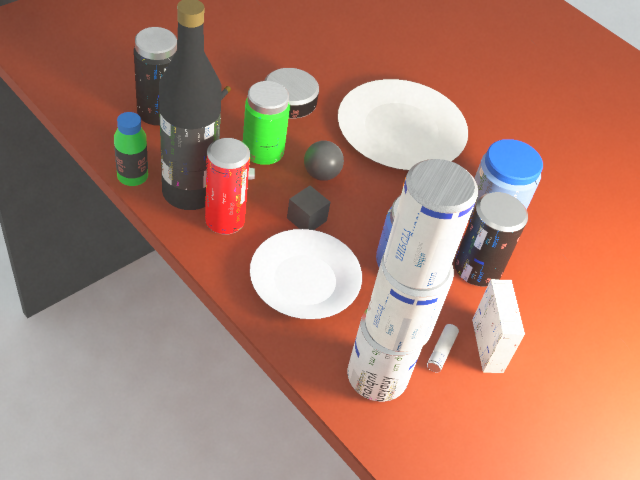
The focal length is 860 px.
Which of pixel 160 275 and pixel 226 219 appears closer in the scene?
pixel 226 219

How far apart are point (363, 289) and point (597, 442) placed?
338 millimetres

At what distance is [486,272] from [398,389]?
0.707ft

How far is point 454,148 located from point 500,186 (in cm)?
16.9

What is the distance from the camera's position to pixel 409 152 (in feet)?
4.201

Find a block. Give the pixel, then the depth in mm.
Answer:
[308, 209], 1135 mm

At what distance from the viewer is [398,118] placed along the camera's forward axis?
4.351 ft

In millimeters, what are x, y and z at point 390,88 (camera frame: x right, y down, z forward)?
(112, -241, 1357)

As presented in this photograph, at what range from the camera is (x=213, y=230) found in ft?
3.728

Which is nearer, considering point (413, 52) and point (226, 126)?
point (226, 126)

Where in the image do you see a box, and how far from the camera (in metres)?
(497, 326), 1.004 metres

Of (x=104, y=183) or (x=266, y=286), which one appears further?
(x=104, y=183)

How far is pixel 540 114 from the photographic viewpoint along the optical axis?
1.380 metres

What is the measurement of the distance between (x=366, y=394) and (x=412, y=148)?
1.437 ft

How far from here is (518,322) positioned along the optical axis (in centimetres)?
99.7

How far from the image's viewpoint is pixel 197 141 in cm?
106.6

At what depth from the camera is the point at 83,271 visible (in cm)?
201.1

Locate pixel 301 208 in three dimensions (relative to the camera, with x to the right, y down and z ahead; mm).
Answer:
(-25, -42, 1135)

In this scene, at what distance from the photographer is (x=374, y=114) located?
132.6 cm
